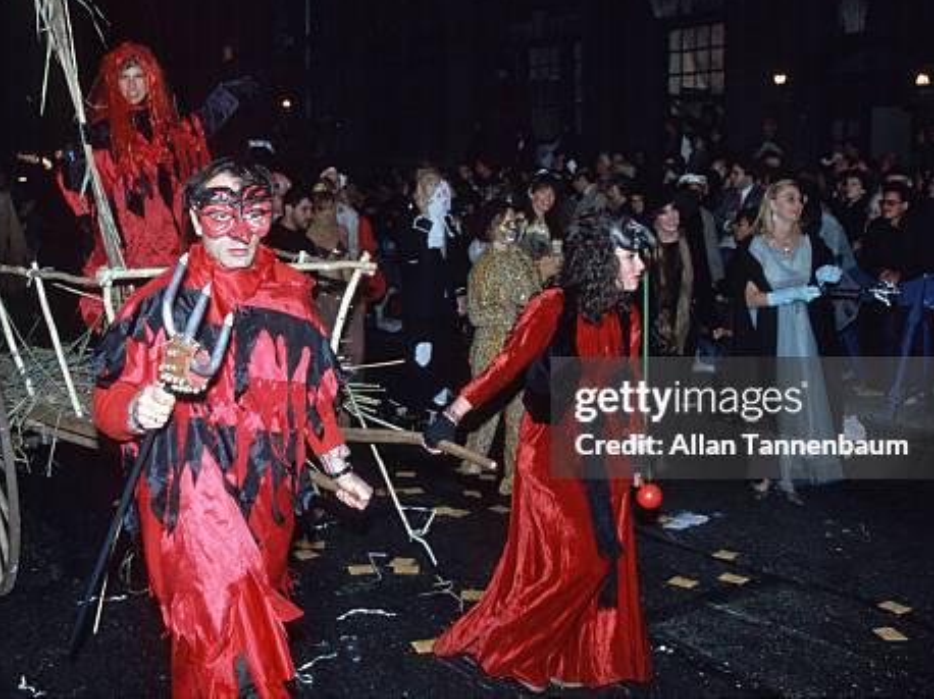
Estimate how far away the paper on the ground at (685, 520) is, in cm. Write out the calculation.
Edges: (662, 526), (708, 515)
True span ≈ 29.2 cm
Span in pixels = √((708 - 662)² + (526 - 515)²) = 47 px
Focal length ≈ 1190 px
Distance from the camera = focal length · true span / span in pixels = 1190 · 29.2 / 47 = 739.3 cm
